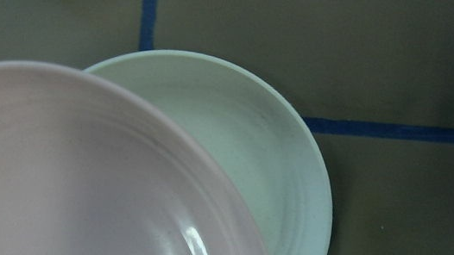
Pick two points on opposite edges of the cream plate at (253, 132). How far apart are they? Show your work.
Actual size ≈ 15.4 cm
Opposite edges: (157, 51), (327, 249)
Size in the image = √((327 − 157)² + (249 − 51)²) = 261 px
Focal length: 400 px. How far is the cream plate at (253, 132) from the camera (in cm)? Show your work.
Distance from the camera = focal length × actual size ÷ size in the image = 400 × 15.4 ÷ 261 = 23.6 cm
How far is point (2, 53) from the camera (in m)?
0.26
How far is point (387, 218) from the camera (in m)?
0.27
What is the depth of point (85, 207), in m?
0.19
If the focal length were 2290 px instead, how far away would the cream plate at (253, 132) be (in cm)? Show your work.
Distance from the camera = focal length × actual size ÷ size in the image = 2290 × 15.4 ÷ 261 = 135.1 cm
